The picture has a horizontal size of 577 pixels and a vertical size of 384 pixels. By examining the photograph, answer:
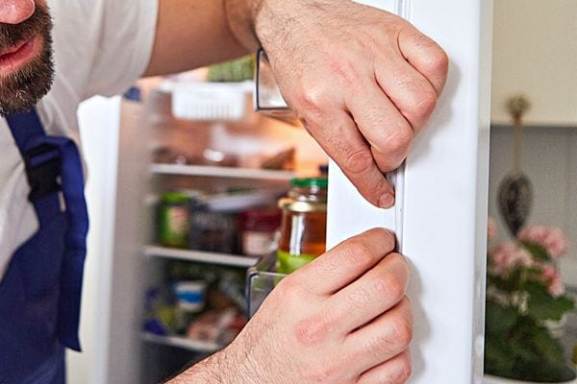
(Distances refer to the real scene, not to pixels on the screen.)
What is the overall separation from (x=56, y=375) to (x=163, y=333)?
1217mm

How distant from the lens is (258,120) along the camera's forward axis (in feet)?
7.04

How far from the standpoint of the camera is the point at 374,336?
0.38 m

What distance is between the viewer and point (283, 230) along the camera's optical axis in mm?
591

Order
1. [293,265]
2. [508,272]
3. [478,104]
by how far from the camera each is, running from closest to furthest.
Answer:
1. [478,104]
2. [293,265]
3. [508,272]

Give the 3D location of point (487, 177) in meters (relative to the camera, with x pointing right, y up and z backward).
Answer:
(0.13, 0.01, -0.41)

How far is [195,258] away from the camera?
6.59 feet

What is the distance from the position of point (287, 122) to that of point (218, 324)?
1396 mm

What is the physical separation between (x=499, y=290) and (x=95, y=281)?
1329 millimetres

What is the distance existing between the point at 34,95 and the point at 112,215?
133cm

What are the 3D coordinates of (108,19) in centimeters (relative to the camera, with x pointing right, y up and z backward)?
(-24, 23, -81)

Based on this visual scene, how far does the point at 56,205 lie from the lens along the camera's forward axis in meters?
0.81

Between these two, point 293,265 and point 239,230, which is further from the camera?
point 239,230

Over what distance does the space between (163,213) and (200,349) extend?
0.46m

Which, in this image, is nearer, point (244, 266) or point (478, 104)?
point (478, 104)

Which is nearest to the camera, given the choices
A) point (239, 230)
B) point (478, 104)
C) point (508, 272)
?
point (478, 104)

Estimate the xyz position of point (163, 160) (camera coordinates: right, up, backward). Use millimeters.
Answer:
(-431, 108, -2154)

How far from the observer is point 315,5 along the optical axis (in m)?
0.47

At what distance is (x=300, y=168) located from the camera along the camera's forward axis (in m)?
1.96

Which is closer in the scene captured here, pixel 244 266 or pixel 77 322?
pixel 77 322

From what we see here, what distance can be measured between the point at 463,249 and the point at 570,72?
0.59 meters

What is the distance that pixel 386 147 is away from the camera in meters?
0.38

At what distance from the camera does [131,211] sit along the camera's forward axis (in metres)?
2.00
